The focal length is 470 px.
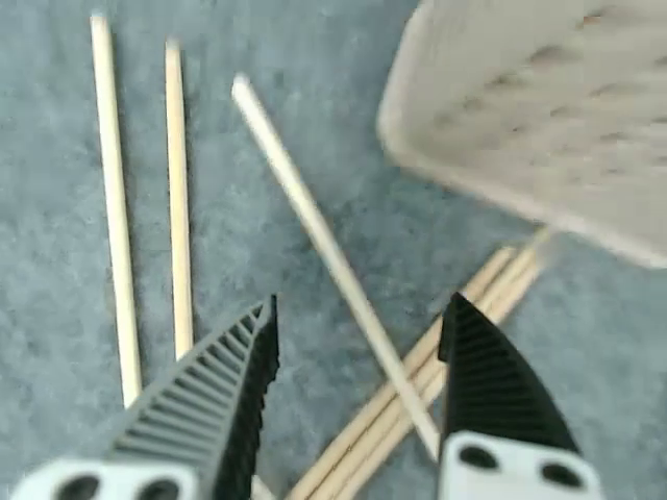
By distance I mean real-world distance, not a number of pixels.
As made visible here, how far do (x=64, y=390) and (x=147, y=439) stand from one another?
0.10 meters

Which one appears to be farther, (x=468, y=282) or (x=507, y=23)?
(x=468, y=282)

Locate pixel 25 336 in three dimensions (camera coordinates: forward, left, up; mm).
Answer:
(156, 102, -28)

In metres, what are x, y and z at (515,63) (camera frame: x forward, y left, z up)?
(0.105, -0.040, 0.042)

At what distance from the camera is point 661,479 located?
0.667 ft

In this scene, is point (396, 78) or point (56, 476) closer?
point (56, 476)

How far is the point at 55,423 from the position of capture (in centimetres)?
15.7

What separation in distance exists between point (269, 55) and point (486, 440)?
15.5 cm

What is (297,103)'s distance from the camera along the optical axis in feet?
0.59

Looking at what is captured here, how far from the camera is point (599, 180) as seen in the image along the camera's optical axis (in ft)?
0.46

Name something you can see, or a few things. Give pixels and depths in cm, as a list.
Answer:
- diagonal chopstick [324, 251]: 17.8 cm

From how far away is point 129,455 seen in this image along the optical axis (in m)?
0.08

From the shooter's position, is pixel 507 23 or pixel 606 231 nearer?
pixel 507 23

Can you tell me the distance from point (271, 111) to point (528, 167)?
0.09 meters

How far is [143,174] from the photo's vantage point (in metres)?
0.17

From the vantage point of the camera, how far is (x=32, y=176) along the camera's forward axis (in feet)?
0.52

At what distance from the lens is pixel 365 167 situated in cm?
18.4

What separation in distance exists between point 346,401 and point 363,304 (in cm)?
3.7
